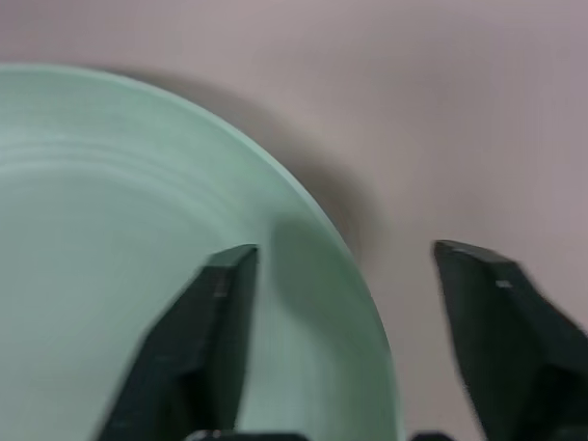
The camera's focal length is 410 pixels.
pixel (402, 135) distance to camera: 137 millimeters.
distance between pixel (249, 163) and pixel (271, 192): 11 millimeters.
pixel (83, 106)/pixel (473, 270) farther from lens: Pixel (83, 106).
pixel (473, 270) distance from pixel (382, 142): 63 millimeters.
estimated 3D distance, pixel (83, 106) to pixel (224, 238): 57 millimeters.
